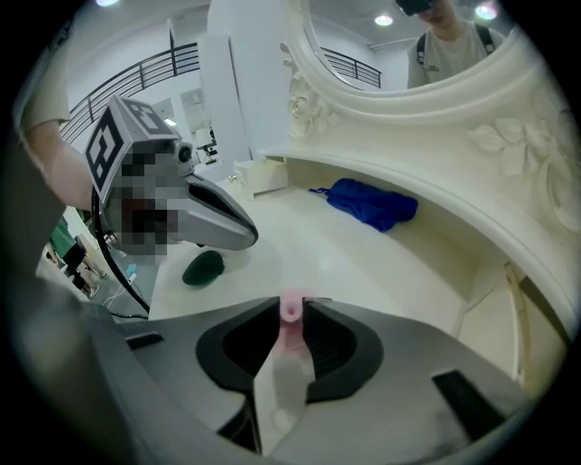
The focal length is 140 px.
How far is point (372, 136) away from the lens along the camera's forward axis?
7.52 inches

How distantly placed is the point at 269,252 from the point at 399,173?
16.2 centimetres

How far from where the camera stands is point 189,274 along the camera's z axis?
0.453 ft

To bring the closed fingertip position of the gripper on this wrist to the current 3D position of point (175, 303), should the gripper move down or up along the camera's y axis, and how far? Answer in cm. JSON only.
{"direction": "down", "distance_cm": 3.2}

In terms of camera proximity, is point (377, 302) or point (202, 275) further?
point (202, 275)

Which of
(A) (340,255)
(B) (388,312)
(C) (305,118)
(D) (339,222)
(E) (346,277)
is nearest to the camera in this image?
(B) (388,312)

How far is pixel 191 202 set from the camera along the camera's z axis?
0.10 metres

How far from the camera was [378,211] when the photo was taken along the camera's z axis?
17.8 centimetres

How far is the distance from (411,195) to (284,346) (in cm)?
23.7

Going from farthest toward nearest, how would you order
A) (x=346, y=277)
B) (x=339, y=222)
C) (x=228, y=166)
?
(x=228, y=166), (x=339, y=222), (x=346, y=277)

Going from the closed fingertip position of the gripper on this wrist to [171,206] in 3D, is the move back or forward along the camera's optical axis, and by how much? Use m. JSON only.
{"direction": "back", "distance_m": 0.020}

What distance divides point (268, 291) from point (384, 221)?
0.571 ft

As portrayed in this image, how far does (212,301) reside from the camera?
120 millimetres

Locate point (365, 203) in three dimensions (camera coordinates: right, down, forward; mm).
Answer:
(115, -38, 192)

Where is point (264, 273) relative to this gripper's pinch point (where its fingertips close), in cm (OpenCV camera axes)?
(-2.0, -0.4, 3.7)

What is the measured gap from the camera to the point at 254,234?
135 millimetres

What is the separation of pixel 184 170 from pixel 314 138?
32.6 cm

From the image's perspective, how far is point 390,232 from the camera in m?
0.17

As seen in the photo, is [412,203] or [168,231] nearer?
[168,231]

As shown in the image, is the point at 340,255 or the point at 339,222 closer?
the point at 340,255

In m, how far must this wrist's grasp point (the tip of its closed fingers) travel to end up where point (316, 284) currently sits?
0.04

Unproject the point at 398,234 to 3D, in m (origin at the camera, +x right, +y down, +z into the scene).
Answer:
(0.151, 0.008, 0.161)

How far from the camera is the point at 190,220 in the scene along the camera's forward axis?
0.317 feet

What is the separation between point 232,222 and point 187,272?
9.7 cm

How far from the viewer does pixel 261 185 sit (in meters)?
0.30

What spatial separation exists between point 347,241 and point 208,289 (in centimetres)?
17.5

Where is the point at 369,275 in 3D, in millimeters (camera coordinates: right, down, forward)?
(81, 48, 125)
